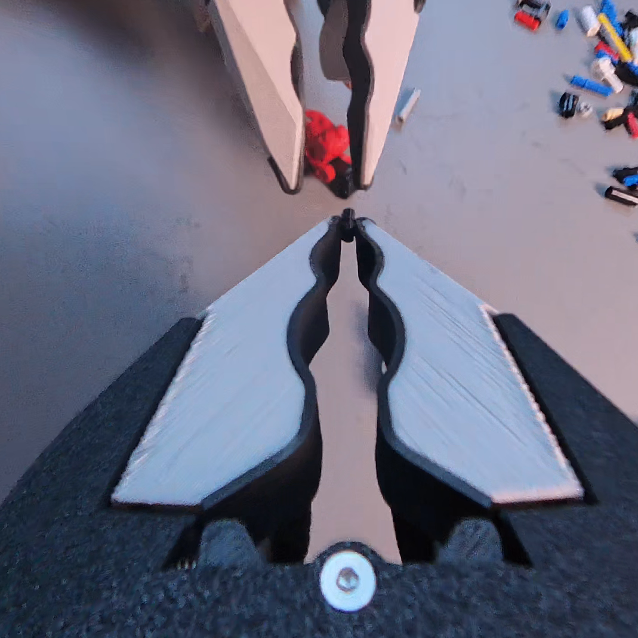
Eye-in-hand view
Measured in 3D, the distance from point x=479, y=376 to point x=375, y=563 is 1.5 inches.
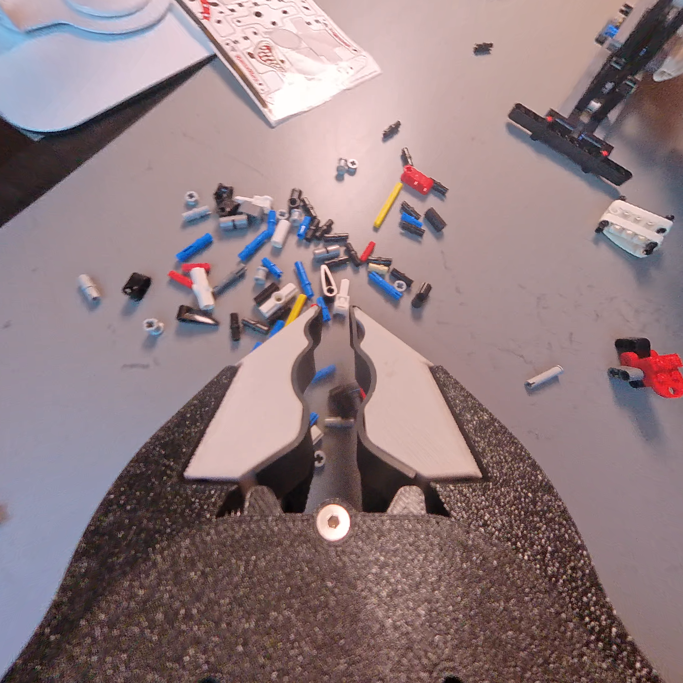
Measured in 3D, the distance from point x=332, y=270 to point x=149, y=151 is 5.7 inches.
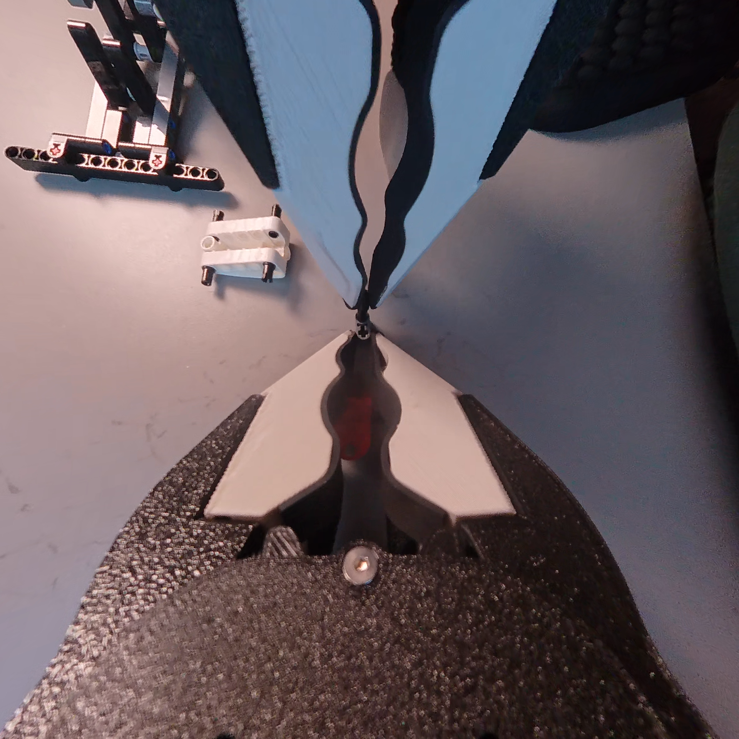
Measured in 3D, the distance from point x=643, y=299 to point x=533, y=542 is 6.9 inches.
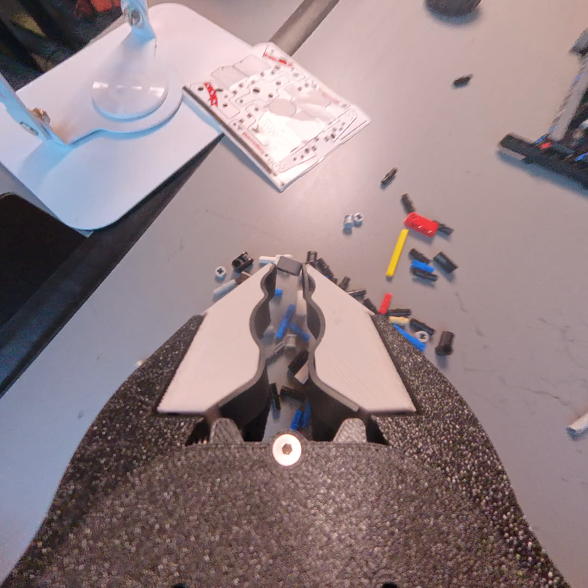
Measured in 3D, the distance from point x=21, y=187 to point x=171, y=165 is 4.7 inches.
